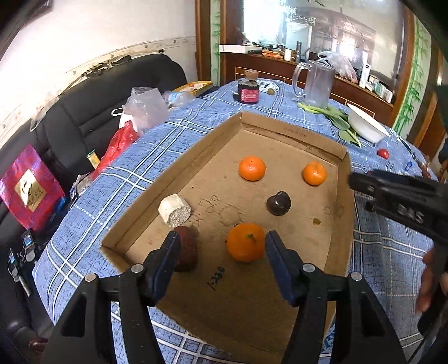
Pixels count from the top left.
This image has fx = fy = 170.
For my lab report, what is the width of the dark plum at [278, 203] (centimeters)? Somewhere near 2.8 cm.
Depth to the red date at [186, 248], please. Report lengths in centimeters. Depth: 13.9 cm.
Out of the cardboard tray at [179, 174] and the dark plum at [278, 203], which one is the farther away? the cardboard tray
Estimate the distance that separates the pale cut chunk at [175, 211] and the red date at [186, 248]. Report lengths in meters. Around 0.039 m, point to point.
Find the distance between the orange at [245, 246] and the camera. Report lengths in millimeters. It's about 136 mm away.
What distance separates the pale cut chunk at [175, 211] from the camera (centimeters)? It's roughly 16.2 cm from the lens.
